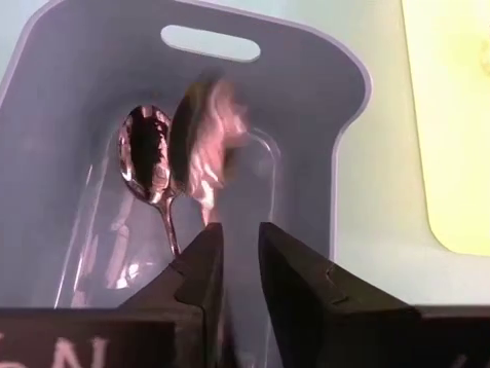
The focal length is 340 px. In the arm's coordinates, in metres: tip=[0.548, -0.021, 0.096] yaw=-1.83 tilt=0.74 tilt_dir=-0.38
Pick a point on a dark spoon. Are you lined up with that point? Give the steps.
Dark spoon: pixel (149, 163)
Spot straight below the gripper: (217, 269)
Error right in the picture: about -0.040 m
Error up in the picture: about 0.052 m
Picture right, in the arm's axes = (cos(yaw), sin(yaw)) = (cos(-1.83), sin(-1.83)) = (-0.256, -0.967)
Picture up, in the arm's axes = (-sin(yaw), cos(yaw)) = (0.967, -0.256)
Move = error right * picture right + error up * picture up = -0.040 * (-0.256, -0.967) + 0.052 * (0.967, -0.256) = (0.061, 0.025) m
Target = tip + move = (0.548, -0.021) + (0.061, 0.025) = (0.609, 0.004) m
Length of the move = sqrt(0.061^2 + 0.025^2) = 0.066 m
Lined up (within 0.02 m)? 0.066 >= 0.02, so no
